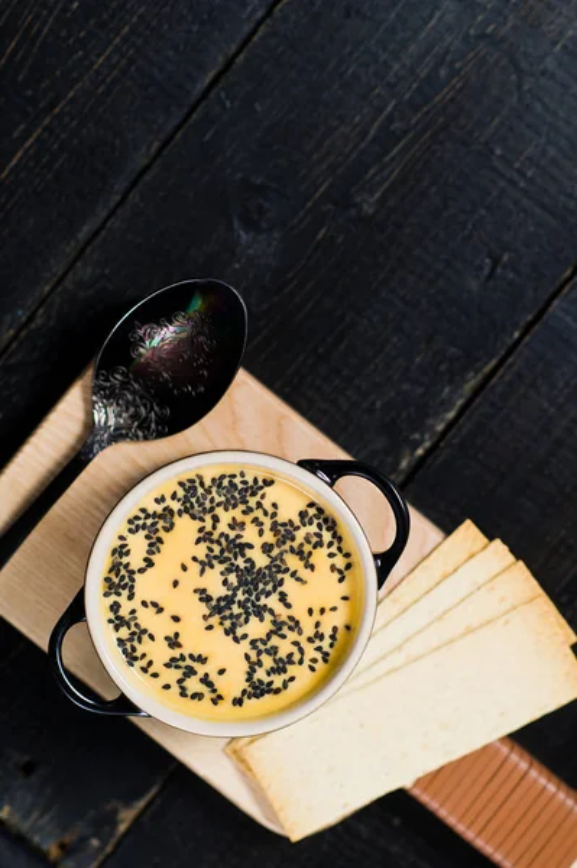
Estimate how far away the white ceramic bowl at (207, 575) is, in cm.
59.0
